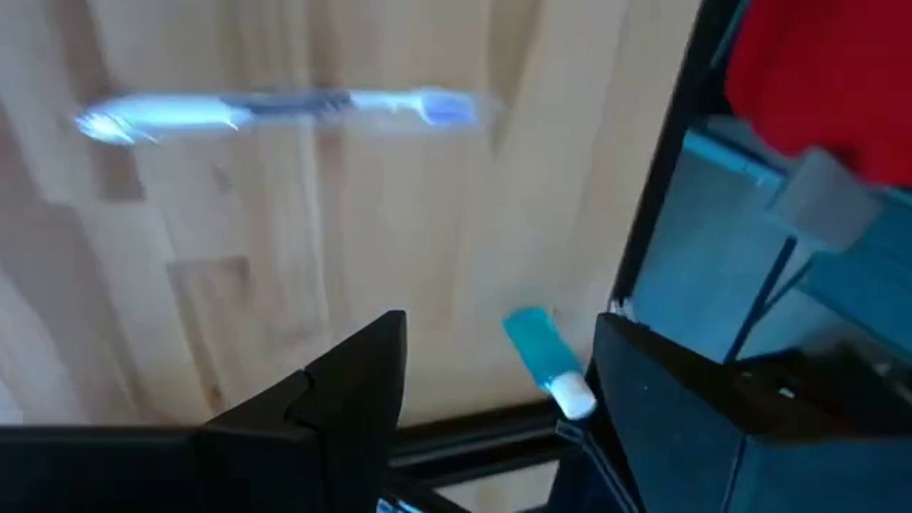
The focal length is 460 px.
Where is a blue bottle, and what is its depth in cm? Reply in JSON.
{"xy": [549, 358], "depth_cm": 31.8}
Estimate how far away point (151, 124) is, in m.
0.221
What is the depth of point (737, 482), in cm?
6.0
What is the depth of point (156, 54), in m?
0.208
